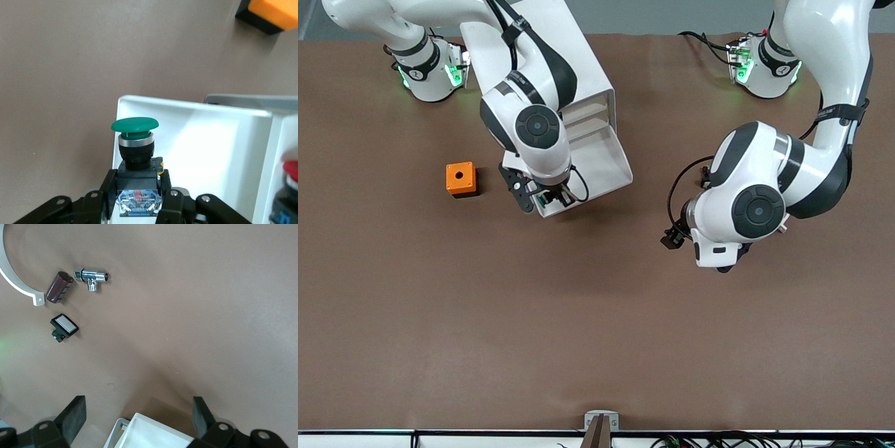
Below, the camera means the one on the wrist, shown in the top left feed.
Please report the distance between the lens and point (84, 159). 29.6 centimeters
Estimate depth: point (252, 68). 31.1 centimeters
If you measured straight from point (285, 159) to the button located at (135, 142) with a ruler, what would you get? 14.1 centimeters
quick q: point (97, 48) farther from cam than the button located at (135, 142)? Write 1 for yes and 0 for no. 1
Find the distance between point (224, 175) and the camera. 24.3 centimeters
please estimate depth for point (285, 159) 16.5 centimeters
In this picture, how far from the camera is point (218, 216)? 9.3 centimeters
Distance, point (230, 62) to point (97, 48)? 21.9 centimeters
